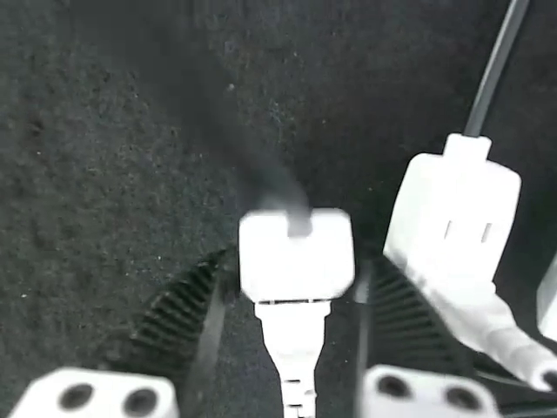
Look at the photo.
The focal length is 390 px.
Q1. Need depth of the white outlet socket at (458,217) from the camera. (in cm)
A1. About 11 centimeters

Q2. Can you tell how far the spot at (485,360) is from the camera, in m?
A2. About 0.16 meters

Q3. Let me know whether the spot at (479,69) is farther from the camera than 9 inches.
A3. No

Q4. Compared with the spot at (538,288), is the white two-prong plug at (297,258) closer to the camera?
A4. Yes

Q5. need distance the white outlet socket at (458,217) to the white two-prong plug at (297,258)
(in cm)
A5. About 5 centimeters

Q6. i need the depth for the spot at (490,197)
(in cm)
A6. About 11 centimeters

